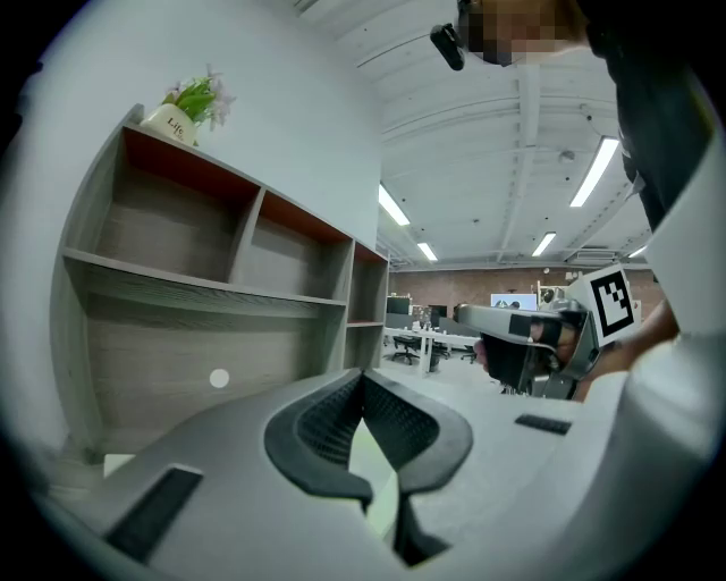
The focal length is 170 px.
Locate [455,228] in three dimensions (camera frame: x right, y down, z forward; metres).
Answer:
(2.244, -1.417, 3.677)

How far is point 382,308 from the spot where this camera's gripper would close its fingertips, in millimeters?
627

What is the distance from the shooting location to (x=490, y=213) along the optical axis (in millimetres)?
2863

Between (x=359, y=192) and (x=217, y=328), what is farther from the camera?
(x=359, y=192)

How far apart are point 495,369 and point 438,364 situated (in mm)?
3979

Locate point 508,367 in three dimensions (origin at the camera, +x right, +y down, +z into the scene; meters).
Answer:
(0.165, 0.089, 0.146)

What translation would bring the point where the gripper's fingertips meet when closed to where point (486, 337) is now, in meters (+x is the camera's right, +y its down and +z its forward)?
(0.135, 0.004, 0.057)

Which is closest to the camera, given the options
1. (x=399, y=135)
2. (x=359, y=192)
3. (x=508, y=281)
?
(x=359, y=192)

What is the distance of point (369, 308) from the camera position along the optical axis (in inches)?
30.33

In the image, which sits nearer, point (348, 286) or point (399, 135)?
point (348, 286)

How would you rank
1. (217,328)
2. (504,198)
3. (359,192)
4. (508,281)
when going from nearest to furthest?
(217,328) < (359,192) < (504,198) < (508,281)

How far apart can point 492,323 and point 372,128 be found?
145.0 cm

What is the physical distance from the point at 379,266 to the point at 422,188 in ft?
8.582

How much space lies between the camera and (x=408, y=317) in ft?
9.270

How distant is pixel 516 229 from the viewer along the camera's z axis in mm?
3072

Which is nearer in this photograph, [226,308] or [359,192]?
[226,308]

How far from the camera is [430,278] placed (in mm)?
5612

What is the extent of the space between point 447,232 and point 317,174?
13.647 feet

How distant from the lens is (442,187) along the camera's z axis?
2494mm

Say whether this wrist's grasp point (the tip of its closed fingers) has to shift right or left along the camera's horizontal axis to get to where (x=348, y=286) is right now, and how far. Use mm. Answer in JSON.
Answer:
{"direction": "left", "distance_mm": 48}

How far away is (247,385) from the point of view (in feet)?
1.231

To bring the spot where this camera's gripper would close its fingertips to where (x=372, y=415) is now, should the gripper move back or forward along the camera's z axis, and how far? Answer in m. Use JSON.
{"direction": "back", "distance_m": 0.019}

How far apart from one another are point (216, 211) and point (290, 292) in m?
0.303

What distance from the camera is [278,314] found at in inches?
18.00

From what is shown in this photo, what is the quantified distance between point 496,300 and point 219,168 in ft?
20.276

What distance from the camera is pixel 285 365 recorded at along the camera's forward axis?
18.82 inches

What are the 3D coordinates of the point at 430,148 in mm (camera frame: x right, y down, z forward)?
(895, -1822, 1770)
